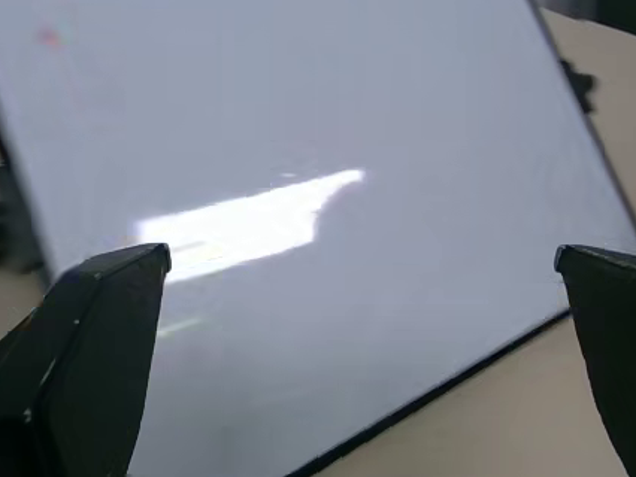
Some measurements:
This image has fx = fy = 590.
Next: depth of the spot at pixel x=281, y=20 minus depth of the spot at pixel x=18, y=51. (Unit: inches) Leave out the unit. 2.0
Taking 15 inches as the threshold, is the spot at pixel x=459, y=185 beyond it from the camera? Write 1 for yes and 0 for no. 0
Compute the depth of the spot at pixel x=290, y=117 in camera coordinates. (Unit: inches) Leave out the unit. 8.8
How far is the spot at pixel x=290, y=117 from the spot at pixel x=503, y=204? (Unit: inches) Leave out the unit. 4.3
